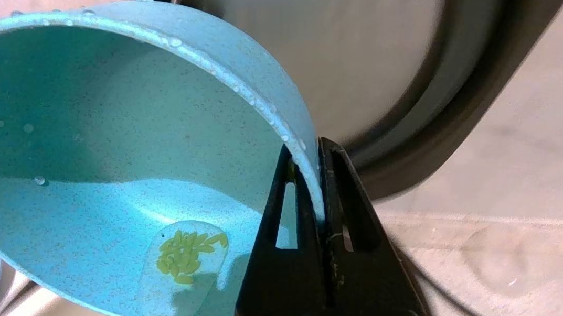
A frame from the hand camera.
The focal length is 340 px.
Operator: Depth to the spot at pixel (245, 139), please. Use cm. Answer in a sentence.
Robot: Seen from the camera, the spot at pixel (245, 139) lies at a depth of 16.4 centimeters.
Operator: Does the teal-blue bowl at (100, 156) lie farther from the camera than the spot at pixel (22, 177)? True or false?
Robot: true
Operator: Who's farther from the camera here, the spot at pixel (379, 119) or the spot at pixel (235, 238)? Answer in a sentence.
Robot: When the spot at pixel (379, 119) and the spot at pixel (235, 238) are compared by camera distance, the farther is the spot at pixel (379, 119).
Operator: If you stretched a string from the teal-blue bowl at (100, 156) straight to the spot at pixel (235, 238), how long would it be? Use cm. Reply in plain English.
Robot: Straight-line distance, the teal-blue bowl at (100, 156) to the spot at pixel (235, 238): 8.2 centimeters.
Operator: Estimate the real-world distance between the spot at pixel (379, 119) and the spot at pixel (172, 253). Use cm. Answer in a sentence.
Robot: The straight-line distance between the spot at pixel (379, 119) and the spot at pixel (172, 253) is 21.5 centimeters.
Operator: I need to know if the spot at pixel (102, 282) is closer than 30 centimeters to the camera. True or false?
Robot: true
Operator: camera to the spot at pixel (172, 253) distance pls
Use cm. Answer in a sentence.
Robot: The picture puts the spot at pixel (172, 253) at a depth of 17.4 centimeters.
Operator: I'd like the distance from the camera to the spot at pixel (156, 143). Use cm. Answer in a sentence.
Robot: The distance from the camera to the spot at pixel (156, 143) comes out to 17.5 centimeters.
